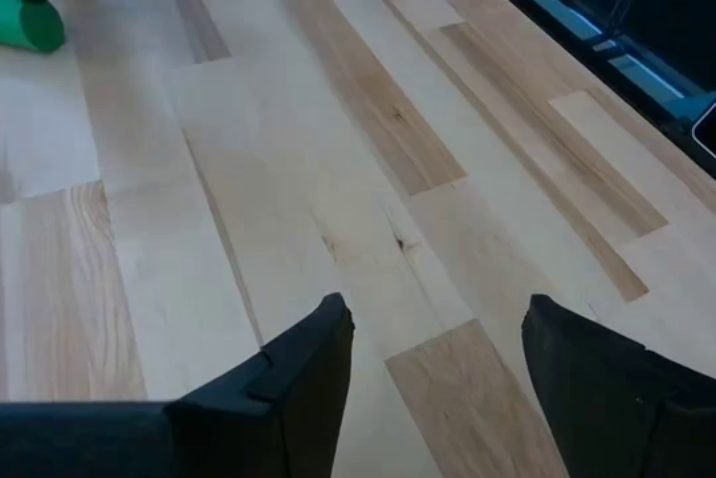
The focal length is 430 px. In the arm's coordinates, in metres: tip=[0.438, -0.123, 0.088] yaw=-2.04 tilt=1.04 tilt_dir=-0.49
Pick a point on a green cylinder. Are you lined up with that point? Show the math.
Green cylinder: at (13, 21)
Spot straight below the gripper: (415, 414)
Offset right in the image ≈ -0.228 m
Offset up in the image ≈ 0.196 m
Image right, in the arm's axes = (cos(yaw), sin(yaw)) = (cos(-2.04), sin(-2.04)) = (-0.452, -0.892)
Image up, in the arm's axes = (-sin(yaw), cos(yaw)) = (0.892, -0.452)
Move = offset right × image right + offset up × image up = -0.228 × (-0.452, -0.892) + 0.196 × (0.892, -0.452) = (0.278, 0.115) m
New position = tip + move = (0.438, -0.123) + (0.278, 0.115) = (0.716, -0.008) m
Distance to move = √(0.278² + 0.115²) = 0.301 m
Lined up (within 0.02 m)? 0.301 ≥ 0.02, so no
